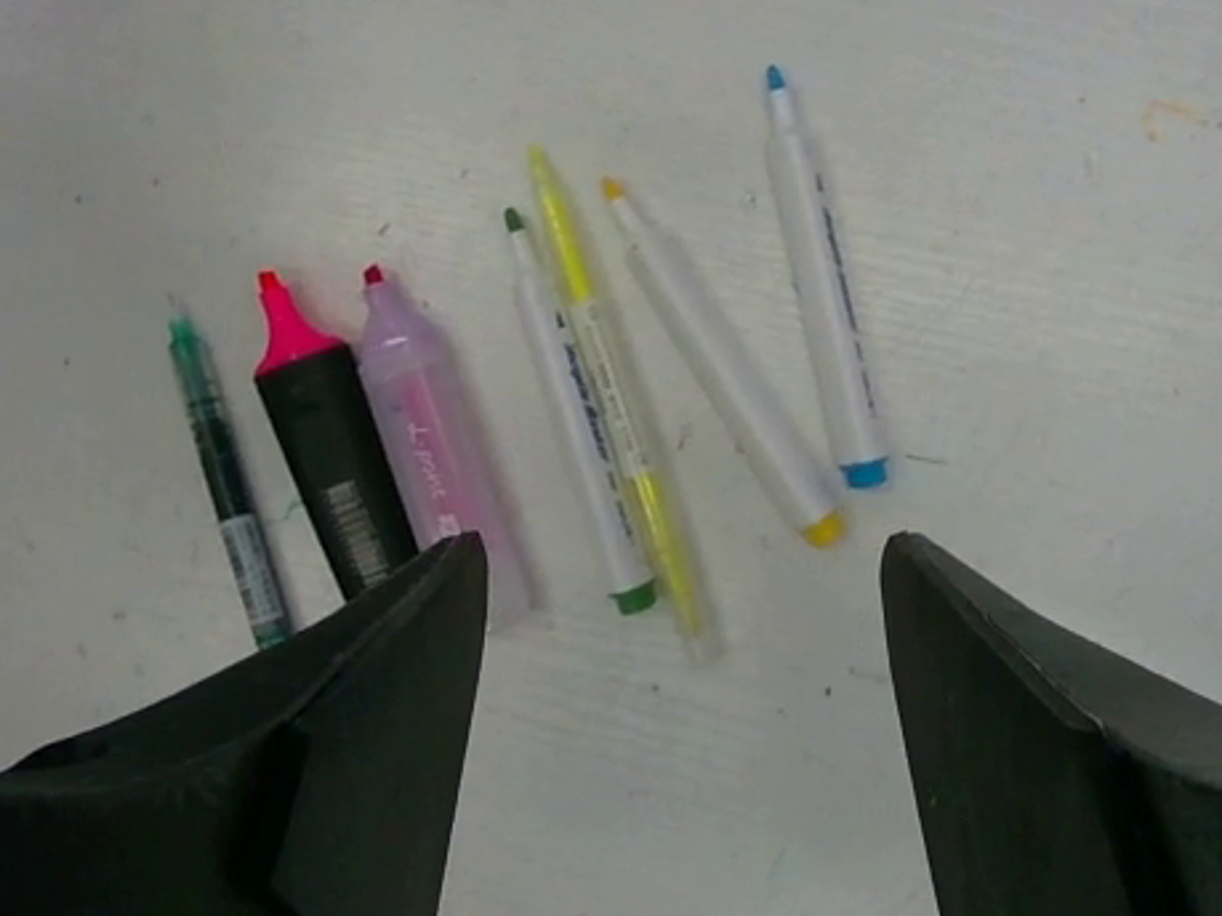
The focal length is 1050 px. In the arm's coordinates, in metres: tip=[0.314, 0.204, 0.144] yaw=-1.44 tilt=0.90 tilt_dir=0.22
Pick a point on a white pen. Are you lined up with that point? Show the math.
White pen: pixel (792, 475)
Going straight down, the gripper lands at: (742, 470)
Error right in the picture ≈ 0.013 m
Error up in the picture ≈ -0.001 m
Picture right, in the arm's axes = (cos(yaw), sin(yaw)) = (cos(-1.44), sin(-1.44)) = (0.130, -0.991)
Picture up, in the arm's axes = (-sin(yaw), cos(yaw)) = (0.991, 0.130)
Move = error right × picture right + error up × picture up = 0.013 × (0.130, -0.991) + (-0.001) × (0.991, 0.130) = (0.001, -0.013) m
New position = tip + move = (0.314, 0.204) + (0.001, -0.013) = (0.315, 0.191) m
Distance to move = √(0.001² + (-0.013)²) = 0.013 m
Lined up (within 0.02 m)? 0.013 < 0.02, so yes
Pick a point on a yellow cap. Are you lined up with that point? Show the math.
Yellow cap: pixel (826, 533)
Going straight down, the gripper lands at: (742, 470)
Error right in the picture ≈ 0.022 m
Error up in the picture ≈ -0.016 m
Picture right, in the arm's axes = (cos(yaw), sin(yaw)) = (cos(-1.44), sin(-1.44)) = (0.130, -0.991)
Picture up, in the arm's axes = (-sin(yaw), cos(yaw)) = (0.991, 0.130)
Move = error right × picture right + error up × picture up = 0.022 × (0.130, -0.991) + (-0.016) × (0.991, 0.130) = (-0.013, -0.024) m
New position = tip + move = (0.314, 0.204) + (-0.013, -0.024) = (0.301, 0.180) m
Distance to move = √((-0.013)² + (-0.024)²) = 0.027 m
Lined up (within 0.02 m)? 0.027 ≥ 0.02, so no
